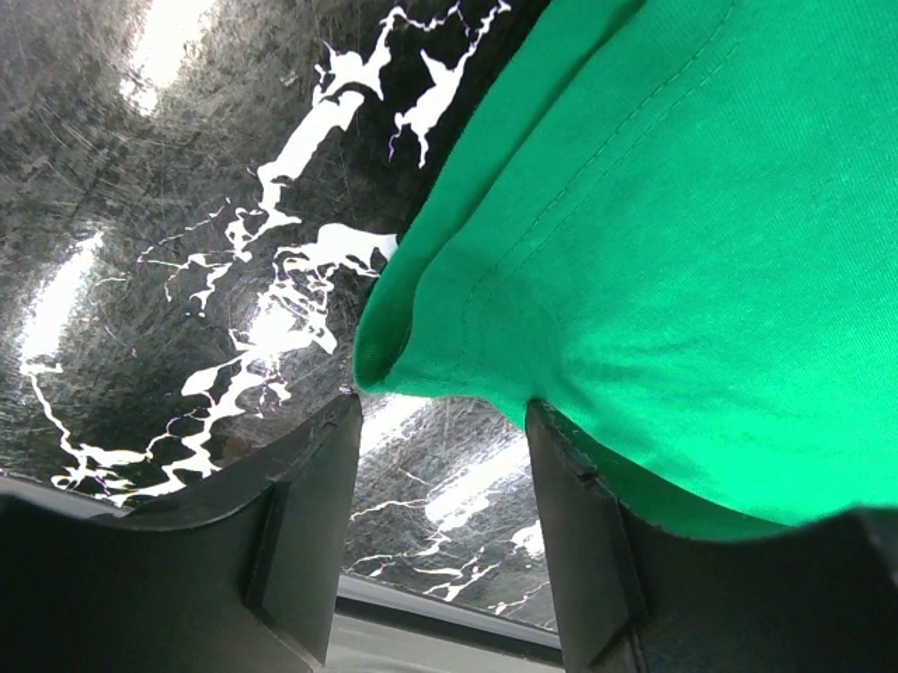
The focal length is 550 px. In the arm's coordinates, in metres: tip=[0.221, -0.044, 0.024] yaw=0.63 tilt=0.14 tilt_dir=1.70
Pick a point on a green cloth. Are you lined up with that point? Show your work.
Green cloth: at (650, 246)
Spot straight below the gripper: (443, 397)
Offset right in the image: about 0.051 m
Offset up in the image: about 0.043 m
Image right, in the arm's axes = (cos(yaw), sin(yaw)) = (cos(0.63), sin(0.63)) = (0.808, 0.589)
Image up, in the arm's axes = (-sin(yaw), cos(yaw)) = (-0.589, 0.808)
Move = offset right * image right + offset up * image up = 0.051 * (0.808, 0.589) + 0.043 * (-0.589, 0.808) = (0.016, 0.065) m
Goal = tip + move = (0.221, -0.044) + (0.016, 0.065) = (0.237, 0.021) m
Distance to move = sqrt(0.016^2 + 0.065^2) = 0.067 m
Lined up (within 0.02 m)? 0.067 >= 0.02, so no
